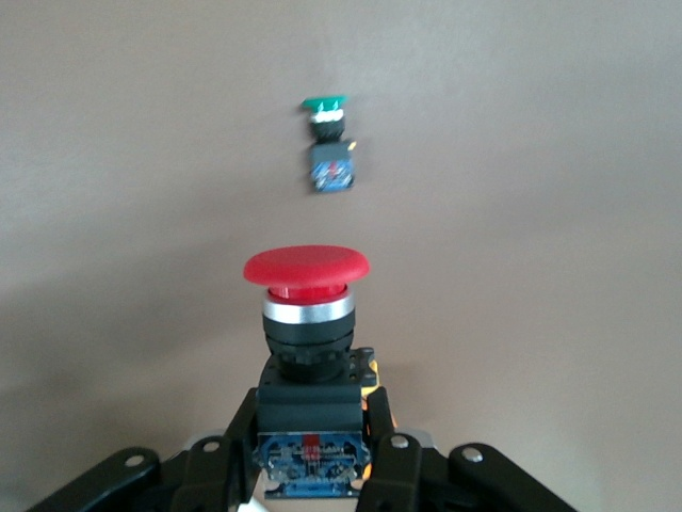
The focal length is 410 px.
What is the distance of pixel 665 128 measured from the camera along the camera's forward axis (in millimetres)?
404

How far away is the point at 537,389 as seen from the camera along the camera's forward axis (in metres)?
0.481

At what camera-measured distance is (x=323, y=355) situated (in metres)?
0.132

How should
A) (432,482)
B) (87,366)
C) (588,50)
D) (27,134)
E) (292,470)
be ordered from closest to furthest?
(432,482) → (292,470) → (27,134) → (588,50) → (87,366)

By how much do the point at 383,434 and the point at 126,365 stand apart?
15.05 inches

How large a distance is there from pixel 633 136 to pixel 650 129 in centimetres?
1.8

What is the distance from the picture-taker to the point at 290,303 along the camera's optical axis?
0.420ft

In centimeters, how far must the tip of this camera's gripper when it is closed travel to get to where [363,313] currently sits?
26.8

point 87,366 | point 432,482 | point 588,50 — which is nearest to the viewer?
point 432,482

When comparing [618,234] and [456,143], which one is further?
[618,234]

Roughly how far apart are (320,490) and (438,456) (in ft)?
0.149

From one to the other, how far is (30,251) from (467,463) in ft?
1.394

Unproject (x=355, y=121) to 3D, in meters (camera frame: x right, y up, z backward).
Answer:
(0.011, 0.124, -0.373)

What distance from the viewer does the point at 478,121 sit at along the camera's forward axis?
15.12 inches

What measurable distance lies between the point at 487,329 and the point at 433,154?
0.200 metres

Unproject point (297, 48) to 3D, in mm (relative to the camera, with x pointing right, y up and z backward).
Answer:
(-39, 179, -351)

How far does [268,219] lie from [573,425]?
1.455 ft

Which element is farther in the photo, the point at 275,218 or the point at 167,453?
the point at 167,453

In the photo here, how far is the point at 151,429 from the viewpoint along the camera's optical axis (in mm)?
443

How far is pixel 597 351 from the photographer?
47.4 centimetres

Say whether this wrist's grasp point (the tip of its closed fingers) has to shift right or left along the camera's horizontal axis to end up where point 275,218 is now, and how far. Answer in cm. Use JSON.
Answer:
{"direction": "left", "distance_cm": 5.4}

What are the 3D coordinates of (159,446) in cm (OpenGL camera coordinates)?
(-20.3, -20.8, -45.0)

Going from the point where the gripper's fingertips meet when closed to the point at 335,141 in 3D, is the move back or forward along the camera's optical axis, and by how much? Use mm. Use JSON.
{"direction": "forward", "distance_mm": 195}

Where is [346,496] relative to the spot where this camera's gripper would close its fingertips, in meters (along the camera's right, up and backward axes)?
(0.012, -0.020, 0.027)

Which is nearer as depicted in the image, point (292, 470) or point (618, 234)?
point (292, 470)

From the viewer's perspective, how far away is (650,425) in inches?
20.27

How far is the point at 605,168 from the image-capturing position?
1.345 feet
